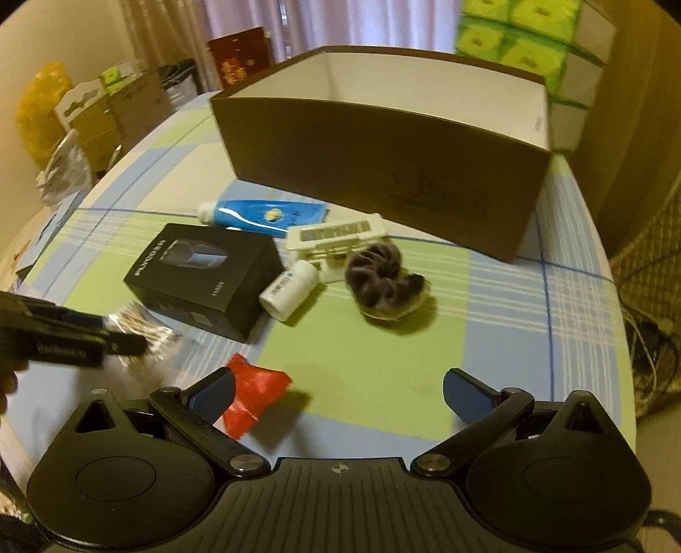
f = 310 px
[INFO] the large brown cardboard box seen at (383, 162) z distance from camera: 250 mm
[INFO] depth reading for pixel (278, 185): 351 mm
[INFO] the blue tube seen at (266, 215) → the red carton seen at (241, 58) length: 350 mm
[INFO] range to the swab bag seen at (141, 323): 233 mm
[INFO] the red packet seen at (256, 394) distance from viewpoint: 174 mm
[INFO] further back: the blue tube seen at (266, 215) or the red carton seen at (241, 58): The red carton
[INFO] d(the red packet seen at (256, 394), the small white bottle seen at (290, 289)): 91 mm
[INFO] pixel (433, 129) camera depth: 201 mm
